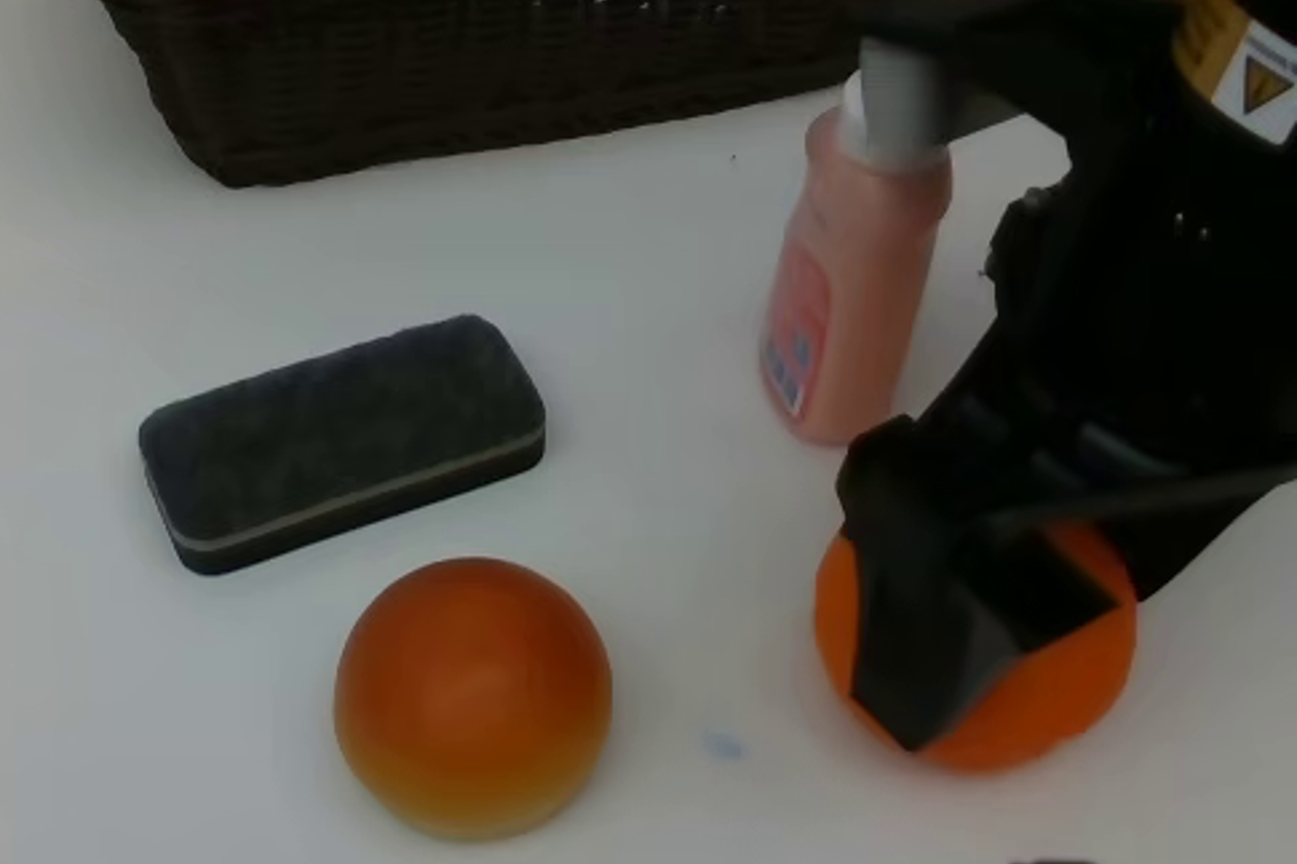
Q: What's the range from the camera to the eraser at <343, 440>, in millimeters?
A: 457
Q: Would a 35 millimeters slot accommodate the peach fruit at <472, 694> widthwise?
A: No.
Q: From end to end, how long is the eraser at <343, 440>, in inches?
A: 4.5
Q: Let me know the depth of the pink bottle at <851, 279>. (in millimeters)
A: 424
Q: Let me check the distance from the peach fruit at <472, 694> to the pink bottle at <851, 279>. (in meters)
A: 0.151
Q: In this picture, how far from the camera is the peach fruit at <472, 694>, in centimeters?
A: 37.6
